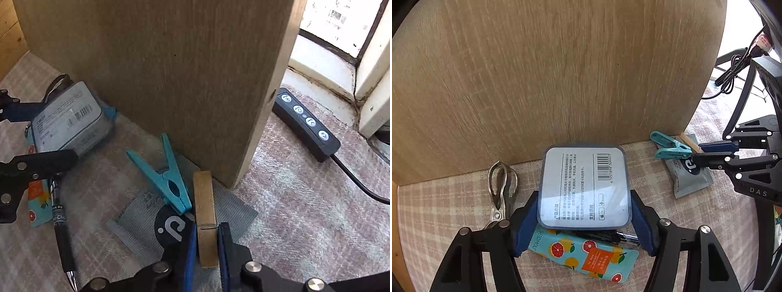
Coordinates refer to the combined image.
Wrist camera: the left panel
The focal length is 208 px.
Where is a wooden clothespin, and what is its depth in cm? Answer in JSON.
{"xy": [204, 212], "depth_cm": 11.9}
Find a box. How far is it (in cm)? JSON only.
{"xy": [71, 124], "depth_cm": 13.0}
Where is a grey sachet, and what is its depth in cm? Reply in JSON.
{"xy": [156, 228], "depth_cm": 12.5}
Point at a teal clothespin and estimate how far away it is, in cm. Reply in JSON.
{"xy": [166, 178], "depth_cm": 12.4}
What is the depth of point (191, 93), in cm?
9.1
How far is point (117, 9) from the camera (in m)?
0.072
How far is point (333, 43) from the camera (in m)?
0.143
